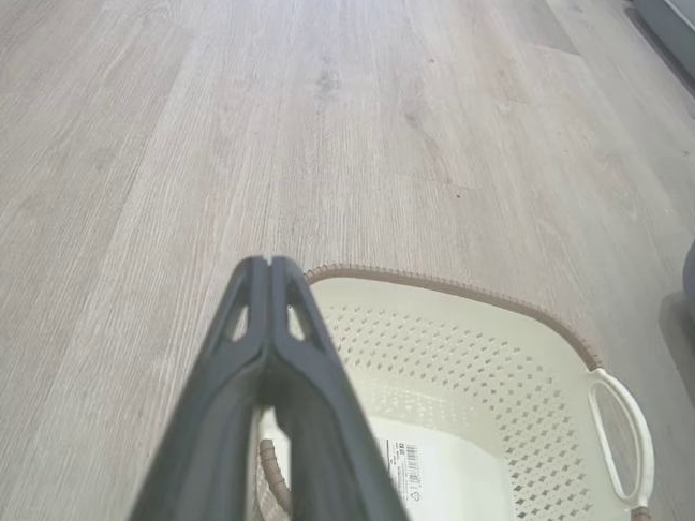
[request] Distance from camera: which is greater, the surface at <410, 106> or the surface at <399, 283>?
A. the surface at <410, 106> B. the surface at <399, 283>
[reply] A
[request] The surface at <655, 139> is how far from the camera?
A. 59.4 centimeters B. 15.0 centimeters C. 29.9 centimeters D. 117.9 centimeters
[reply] D
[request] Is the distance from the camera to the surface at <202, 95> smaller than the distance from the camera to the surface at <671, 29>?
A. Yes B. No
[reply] A
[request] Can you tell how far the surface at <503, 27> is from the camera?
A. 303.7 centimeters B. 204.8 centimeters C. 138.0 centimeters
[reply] C
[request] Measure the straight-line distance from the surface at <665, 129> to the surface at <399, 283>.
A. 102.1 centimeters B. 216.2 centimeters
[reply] A
